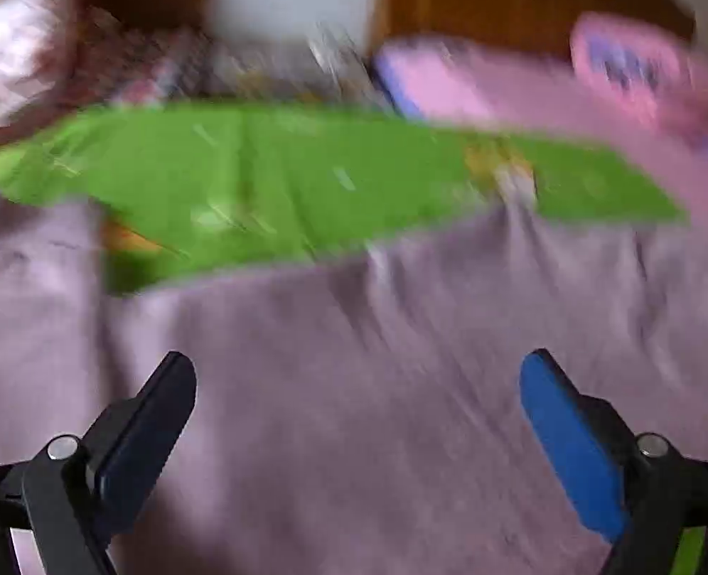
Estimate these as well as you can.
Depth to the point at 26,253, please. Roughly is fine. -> 24 cm
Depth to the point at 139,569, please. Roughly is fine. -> 14 cm
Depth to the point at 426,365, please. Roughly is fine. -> 25 cm
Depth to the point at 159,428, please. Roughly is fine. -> 9 cm
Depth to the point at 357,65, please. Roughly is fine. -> 131 cm
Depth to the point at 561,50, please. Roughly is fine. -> 148 cm
